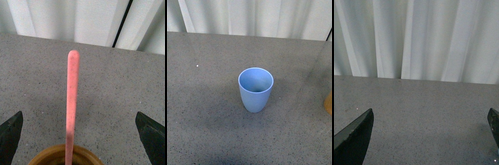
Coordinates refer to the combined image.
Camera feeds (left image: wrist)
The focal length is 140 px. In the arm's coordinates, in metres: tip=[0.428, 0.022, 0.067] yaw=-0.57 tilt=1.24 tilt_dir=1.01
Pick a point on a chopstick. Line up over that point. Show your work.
Chopstick: pixel (71, 103)
Going straight down, the gripper lands at: (76, 114)
Error right in the picture ≈ -0.004 m
Error up in the picture ≈ 0.000 m
Picture right, in the arm's axes = (cos(yaw), sin(yaw)) = (cos(-0.57), sin(-0.57)) = (0.842, -0.540)
Picture up, in the arm's axes = (-sin(yaw), cos(yaw)) = (0.540, 0.842)
Move = error right × picture right + error up × picture up = -0.004 × (0.842, -0.540) + 0.000 × (0.540, 0.842) = (-0.003, 0.002) m
Target = tip + move = (0.428, 0.022) + (-0.003, 0.002) = (0.425, 0.024) m
Distance to move = √((-0.003)² + 0.002²) = 0.004 m
Lined up before the move (within 0.02 m)? 0.004 < 0.02, so yes
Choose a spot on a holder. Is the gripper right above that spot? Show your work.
Holder: pixel (45, 156)
Going straight down, the gripper lands at: (76, 114)
Error right in the picture ≈ -0.024 m
Error up in the picture ≈ -0.020 m
Picture right, in the arm's axes = (cos(yaw), sin(yaw)) = (cos(-0.57), sin(-0.57)) = (0.842, -0.540)
Picture up, in the arm's axes = (-sin(yaw), cos(yaw)) = (0.540, 0.842)
Move = error right × picture right + error up × picture up = -0.024 × (0.842, -0.540) + (-0.020) × (0.540, 0.842) = (-0.031, -0.004) m
Target = tip + move = (0.428, 0.022) + (-0.031, -0.004) = (0.397, 0.018) m
Distance to move = √((-0.031)² + (-0.004)²) = 0.031 m
Lined up (within 0.02 m)? 0.031 ≥ 0.02, so no
